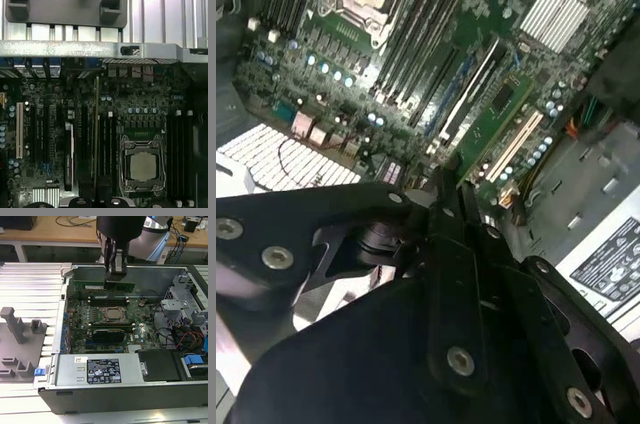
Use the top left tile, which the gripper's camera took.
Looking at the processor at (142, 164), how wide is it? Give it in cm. I'd say 4.4 centimeters.
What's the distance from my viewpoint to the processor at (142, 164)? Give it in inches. About 15.2 inches from the camera.
